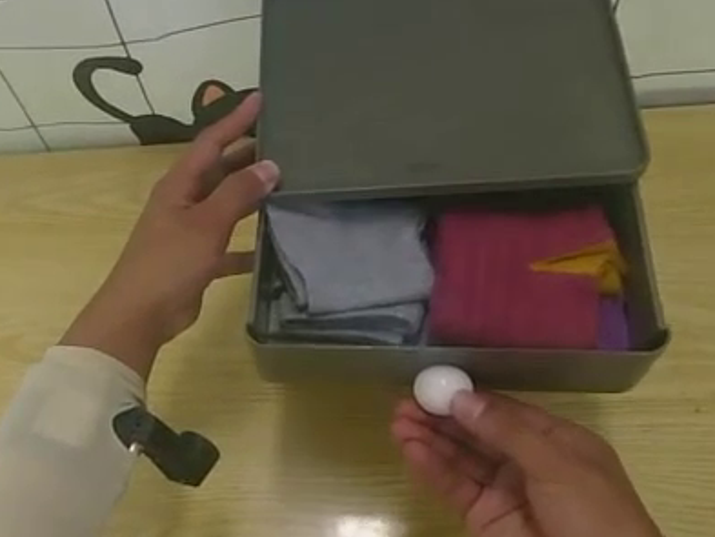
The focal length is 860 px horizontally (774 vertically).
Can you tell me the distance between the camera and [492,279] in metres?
0.487

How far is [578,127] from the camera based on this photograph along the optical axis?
0.511m

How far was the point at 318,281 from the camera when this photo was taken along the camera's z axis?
0.493 meters

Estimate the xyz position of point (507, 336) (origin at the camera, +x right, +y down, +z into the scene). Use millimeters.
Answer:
(73, 39, 474)

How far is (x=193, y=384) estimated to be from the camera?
0.638m

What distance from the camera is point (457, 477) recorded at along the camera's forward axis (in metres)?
0.467

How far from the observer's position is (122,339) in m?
0.449

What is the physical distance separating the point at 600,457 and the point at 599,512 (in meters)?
0.038

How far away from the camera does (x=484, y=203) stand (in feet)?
1.655

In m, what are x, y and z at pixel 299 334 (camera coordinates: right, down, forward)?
(-0.033, 0.042, 0.500)

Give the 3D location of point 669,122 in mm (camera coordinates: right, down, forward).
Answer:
(246, -132, 812)

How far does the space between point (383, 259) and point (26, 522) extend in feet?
0.820

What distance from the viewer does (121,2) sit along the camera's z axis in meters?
0.619

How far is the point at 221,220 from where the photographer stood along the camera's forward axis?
0.464 meters
